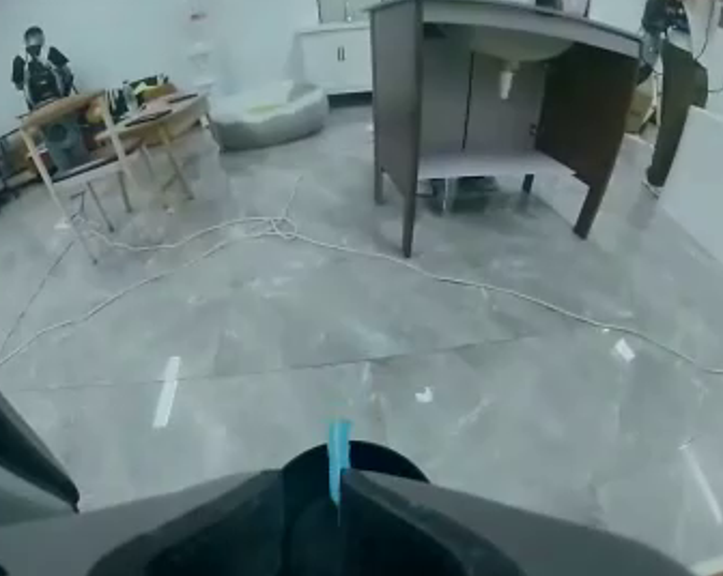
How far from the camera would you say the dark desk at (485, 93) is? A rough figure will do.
around 1165 millimetres
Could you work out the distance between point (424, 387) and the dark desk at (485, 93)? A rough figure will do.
around 1134 millimetres
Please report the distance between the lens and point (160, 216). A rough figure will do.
around 1427 millimetres
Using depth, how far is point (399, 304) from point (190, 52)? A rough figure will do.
around 3344 millimetres
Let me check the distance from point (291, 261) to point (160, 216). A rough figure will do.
around 884 millimetres
